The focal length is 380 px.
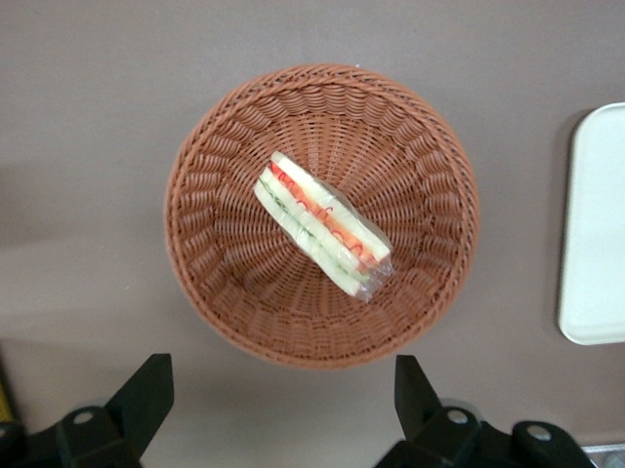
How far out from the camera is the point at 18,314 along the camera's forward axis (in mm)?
436

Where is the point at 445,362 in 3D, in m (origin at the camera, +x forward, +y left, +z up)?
(0.455, -0.157, -0.149)

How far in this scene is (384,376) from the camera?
460 mm

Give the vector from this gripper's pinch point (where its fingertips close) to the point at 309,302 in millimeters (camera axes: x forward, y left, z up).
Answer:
(257, -5, -18)

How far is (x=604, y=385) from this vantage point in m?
0.464

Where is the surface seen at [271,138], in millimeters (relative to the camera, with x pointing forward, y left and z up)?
(373, 43, 99)

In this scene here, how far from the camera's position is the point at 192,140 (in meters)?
0.329

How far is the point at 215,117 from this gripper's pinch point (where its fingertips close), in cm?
23.6

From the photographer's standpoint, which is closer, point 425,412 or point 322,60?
point 425,412

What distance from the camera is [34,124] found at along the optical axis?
0.379 metres

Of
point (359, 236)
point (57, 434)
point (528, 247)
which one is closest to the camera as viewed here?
point (57, 434)

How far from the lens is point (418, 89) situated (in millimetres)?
371

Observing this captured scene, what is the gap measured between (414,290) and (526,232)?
0.464 ft

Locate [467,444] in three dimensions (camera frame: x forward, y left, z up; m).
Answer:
(0.092, -0.037, -0.050)

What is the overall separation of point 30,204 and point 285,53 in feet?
1.021

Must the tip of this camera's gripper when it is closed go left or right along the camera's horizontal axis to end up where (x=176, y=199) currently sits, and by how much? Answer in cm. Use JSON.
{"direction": "left", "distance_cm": 11.3}

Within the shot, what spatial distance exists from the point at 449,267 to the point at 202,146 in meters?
0.258

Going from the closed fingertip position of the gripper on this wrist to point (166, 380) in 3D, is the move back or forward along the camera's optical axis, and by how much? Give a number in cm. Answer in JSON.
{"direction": "back", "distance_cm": 2.0}

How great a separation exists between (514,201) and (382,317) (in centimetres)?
18.7

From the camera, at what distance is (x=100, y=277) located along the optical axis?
0.424m

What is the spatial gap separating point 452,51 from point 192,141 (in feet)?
0.852

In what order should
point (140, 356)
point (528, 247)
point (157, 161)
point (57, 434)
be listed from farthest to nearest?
point (140, 356) > point (528, 247) > point (157, 161) > point (57, 434)

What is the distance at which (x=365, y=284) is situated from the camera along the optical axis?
11.36 inches

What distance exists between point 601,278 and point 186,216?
45.4 cm

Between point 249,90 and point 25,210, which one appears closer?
point 249,90

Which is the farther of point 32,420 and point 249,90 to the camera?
point 32,420

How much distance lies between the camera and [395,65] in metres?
0.365
